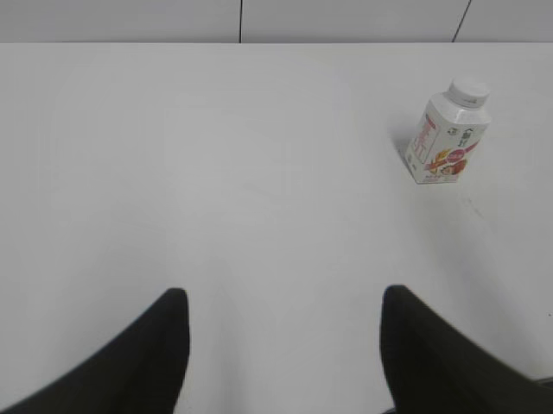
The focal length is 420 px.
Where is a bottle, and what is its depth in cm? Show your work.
Position in the image: (445, 143)
Edges: (423, 183), (475, 80)
Size in the image = √((475 − 423)² + (183 − 80)²) = 115 px
Physical size ≈ 12.3 cm
Depth = focal length × physical size ÷ size in the image = 420 × 12.3 ÷ 115 = 44.9 cm
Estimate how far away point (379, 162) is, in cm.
51.9
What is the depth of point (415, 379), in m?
0.09
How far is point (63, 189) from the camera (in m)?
0.45
